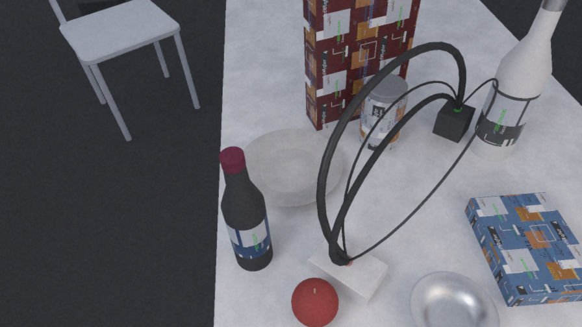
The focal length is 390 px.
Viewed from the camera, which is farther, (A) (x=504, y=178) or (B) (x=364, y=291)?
(A) (x=504, y=178)

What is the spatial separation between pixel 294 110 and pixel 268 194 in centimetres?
25.3

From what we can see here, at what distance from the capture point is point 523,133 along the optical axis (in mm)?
793

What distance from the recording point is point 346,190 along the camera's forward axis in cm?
53.4

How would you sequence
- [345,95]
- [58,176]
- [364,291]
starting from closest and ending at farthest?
1. [364,291]
2. [345,95]
3. [58,176]

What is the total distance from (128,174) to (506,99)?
1.575 m

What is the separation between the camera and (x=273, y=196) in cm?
70.0

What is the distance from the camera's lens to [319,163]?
2.492 ft

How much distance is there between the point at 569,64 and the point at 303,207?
87.23 inches

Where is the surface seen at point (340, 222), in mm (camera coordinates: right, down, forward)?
(63, 74, 498)

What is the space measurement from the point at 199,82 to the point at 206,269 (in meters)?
1.198

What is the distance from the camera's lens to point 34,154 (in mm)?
1904

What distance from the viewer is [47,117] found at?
82.41 inches

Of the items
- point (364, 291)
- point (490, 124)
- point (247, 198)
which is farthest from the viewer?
point (490, 124)

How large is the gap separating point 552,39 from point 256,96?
7.425ft

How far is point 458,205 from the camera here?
682 millimetres

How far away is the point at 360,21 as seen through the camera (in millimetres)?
680

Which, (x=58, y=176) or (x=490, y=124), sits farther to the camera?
(x=58, y=176)

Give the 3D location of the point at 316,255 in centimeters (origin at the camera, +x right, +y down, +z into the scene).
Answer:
(3.8, 13.8, 59.2)

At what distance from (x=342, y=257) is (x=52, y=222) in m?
1.493

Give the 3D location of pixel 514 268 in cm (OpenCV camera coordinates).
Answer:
(31.6, 14.9, 55.7)

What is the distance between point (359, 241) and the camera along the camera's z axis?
2.110ft
